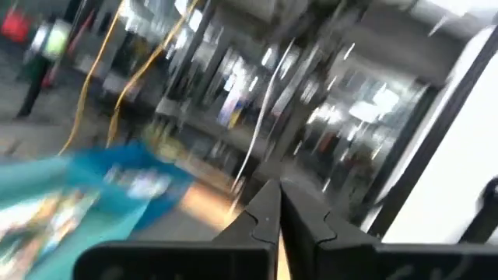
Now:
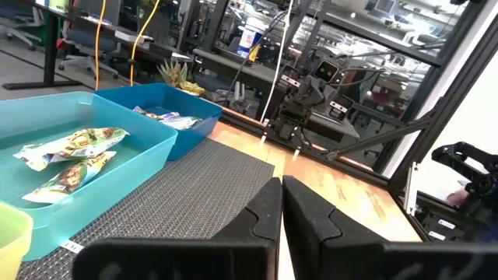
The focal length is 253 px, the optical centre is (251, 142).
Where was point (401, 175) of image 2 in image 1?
hidden
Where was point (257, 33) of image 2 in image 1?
[238, 100]
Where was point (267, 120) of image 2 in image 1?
[240, 184]
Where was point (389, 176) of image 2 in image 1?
hidden
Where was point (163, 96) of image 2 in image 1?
[139, 158]
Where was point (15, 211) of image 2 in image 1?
out of view
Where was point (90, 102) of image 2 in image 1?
[66, 167]
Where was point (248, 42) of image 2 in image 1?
[230, 107]
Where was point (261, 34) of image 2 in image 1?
[242, 101]
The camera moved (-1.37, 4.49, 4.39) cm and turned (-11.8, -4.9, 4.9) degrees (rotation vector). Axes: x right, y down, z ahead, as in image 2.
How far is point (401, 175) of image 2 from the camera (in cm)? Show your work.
Match in image 1: hidden, so can't triangulate
Depth by eye ≈ 73.4 cm
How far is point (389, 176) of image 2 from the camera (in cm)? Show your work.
Match in image 1: hidden, so can't triangulate
Depth by eye ≈ 81.6 cm
